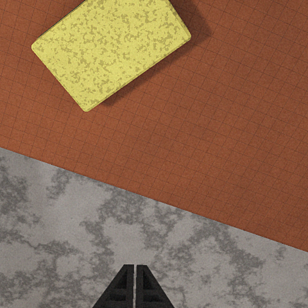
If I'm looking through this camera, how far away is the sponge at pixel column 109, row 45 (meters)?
Roughly 0.3m.
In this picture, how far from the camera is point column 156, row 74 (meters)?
Roughly 0.3m.
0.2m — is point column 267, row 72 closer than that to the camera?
Nope.
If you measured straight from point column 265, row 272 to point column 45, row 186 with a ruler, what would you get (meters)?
Roughly 0.8m.
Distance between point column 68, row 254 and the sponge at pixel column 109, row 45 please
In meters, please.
Roughly 1.2m.
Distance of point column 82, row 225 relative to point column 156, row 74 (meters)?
Roughly 1.1m.
